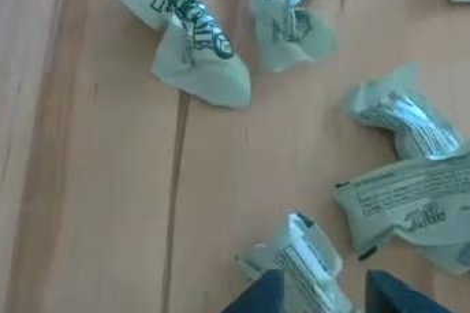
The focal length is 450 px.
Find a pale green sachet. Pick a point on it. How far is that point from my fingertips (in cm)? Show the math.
Where the fingertips would meet: pixel (335, 293), depth ≈ 10.9 cm
Pale green sachet: pixel (200, 64), depth ≈ 14.0 cm
Ahead = object depth − fingertip depth = 14.0 − 10.9 = 3.1 cm
Right of the fingertips ≈ -3.9 cm
Down from the fingertips ≈ -6.7 cm
Distance = √(ahead² + right² + down²) = √(3.1² + (-3.9)² + (-6.7)²) = 8.3 cm
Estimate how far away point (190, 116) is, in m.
0.146
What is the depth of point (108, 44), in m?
0.147
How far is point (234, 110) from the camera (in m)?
0.149
